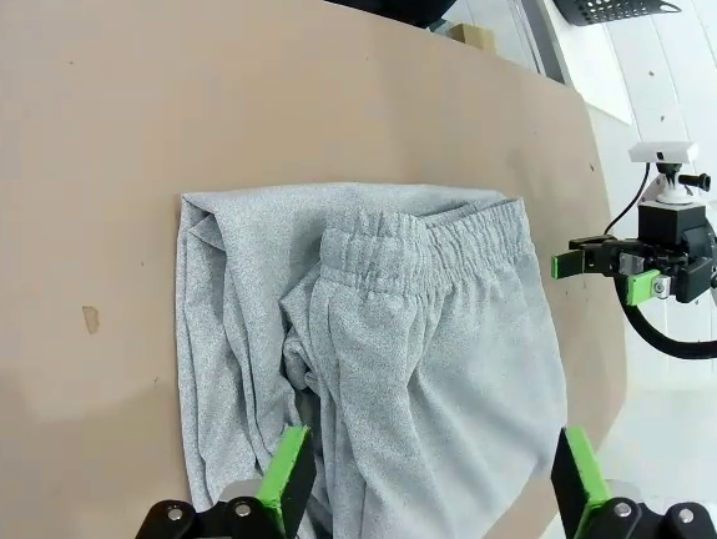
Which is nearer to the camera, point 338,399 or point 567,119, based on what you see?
point 338,399

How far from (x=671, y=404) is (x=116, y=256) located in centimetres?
192.5

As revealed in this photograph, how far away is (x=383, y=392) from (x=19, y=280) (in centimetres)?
17.5

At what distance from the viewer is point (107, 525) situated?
163 millimetres

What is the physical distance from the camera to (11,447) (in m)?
0.141

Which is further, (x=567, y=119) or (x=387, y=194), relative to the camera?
(x=567, y=119)

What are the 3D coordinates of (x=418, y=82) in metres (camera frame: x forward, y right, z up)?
(0.352, 0.049, 0.155)

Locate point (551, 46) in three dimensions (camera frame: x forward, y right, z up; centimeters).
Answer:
(70.8, 35.3, 41.2)

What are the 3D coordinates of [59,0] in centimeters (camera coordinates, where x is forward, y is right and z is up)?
(16.5, -15.3, 14.0)

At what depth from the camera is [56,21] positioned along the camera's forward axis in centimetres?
16.5

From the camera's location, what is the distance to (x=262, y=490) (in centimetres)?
9.4

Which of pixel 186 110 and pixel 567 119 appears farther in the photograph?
pixel 567 119

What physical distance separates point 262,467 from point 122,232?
0.459 feet

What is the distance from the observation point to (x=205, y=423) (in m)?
0.205

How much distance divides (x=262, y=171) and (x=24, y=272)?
0.138 metres

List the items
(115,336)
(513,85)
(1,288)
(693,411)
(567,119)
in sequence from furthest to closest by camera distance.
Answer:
(693,411) → (567,119) → (513,85) → (115,336) → (1,288)

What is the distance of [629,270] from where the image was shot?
1.105 ft

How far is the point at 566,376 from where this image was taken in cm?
50.8

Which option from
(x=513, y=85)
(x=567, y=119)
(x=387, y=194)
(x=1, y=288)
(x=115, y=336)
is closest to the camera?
(x=1, y=288)

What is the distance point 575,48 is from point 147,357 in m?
0.918

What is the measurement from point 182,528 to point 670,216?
0.414 metres

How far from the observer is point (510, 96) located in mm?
472

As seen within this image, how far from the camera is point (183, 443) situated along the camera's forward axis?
0.648 feet
